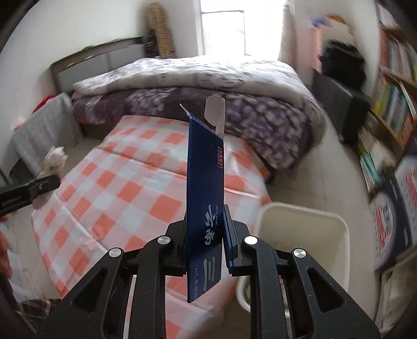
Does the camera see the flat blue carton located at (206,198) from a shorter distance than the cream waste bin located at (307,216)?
yes
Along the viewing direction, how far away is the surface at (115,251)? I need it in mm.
61
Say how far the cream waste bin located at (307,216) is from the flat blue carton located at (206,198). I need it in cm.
30.8
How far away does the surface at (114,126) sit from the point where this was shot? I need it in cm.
89.3
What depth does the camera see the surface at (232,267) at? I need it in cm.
6.4
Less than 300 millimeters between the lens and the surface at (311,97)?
no
